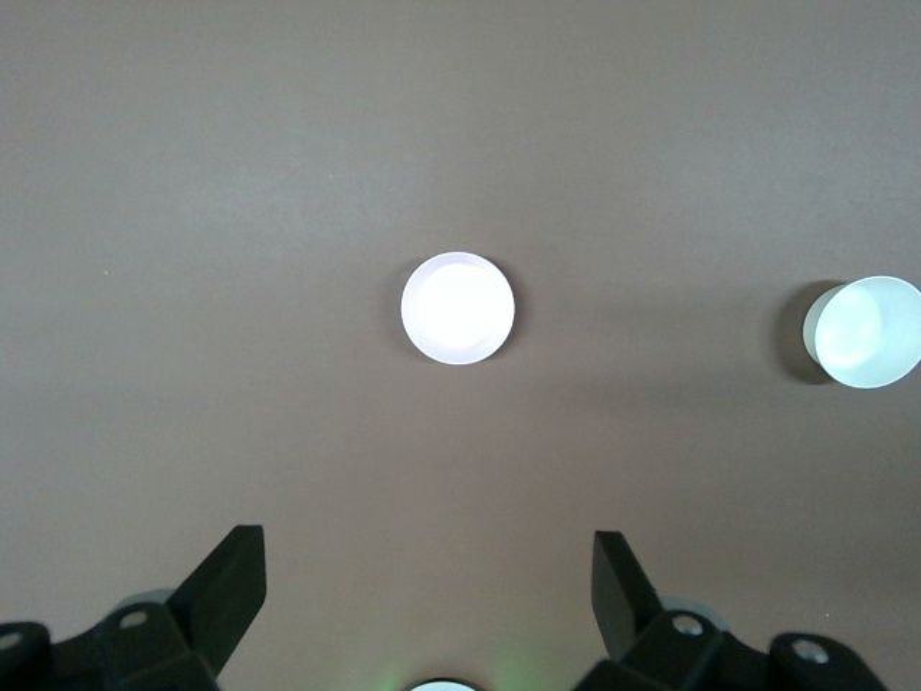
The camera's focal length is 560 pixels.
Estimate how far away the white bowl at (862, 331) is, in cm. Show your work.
Real size ≈ 11.4 cm
Opposite edges: (861, 279), (861, 387)
Size in pixels = 387 - 279 = 108 px
Distance = focal length × real size / size in pixels = 560 × 11.4 / 108 = 59.1 cm
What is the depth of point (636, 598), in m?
0.12
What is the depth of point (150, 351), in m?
0.65
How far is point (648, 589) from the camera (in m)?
0.12
